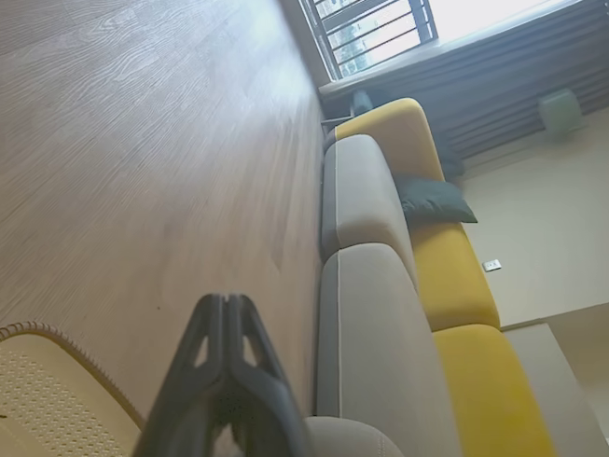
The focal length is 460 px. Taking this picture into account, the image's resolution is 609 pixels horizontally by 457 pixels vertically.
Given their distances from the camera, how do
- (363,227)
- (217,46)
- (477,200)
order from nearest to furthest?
(217,46), (363,227), (477,200)

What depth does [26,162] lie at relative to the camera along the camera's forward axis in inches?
25.73

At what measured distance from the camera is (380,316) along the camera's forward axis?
5.174ft

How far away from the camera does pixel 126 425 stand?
1.599 feet

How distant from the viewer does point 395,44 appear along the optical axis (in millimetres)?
3851

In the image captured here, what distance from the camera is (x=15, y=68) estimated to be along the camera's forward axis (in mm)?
695

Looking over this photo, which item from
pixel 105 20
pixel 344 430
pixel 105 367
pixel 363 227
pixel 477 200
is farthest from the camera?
pixel 477 200

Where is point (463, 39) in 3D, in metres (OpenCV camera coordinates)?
(1.140, -1.383, 3.594)

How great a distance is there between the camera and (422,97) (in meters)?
3.747

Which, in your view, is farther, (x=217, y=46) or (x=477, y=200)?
(x=477, y=200)

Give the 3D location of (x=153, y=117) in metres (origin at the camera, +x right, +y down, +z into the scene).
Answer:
(-0.366, -0.268, 1.077)

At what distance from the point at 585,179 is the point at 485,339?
5.968 ft

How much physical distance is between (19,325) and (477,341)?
2007 millimetres

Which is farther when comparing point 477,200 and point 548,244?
point 477,200

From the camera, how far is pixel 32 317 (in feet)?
1.864

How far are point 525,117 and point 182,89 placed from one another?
3.271 meters

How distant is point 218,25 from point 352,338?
4.269 ft

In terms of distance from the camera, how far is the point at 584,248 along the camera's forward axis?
9.218ft

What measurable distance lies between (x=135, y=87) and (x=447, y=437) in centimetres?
127.2

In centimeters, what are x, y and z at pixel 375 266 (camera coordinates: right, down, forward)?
(26.3, 14.7, 181.2)

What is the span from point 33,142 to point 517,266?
2.768 meters

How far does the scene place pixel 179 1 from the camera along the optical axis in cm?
149.6

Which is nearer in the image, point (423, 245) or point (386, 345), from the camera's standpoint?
point (386, 345)
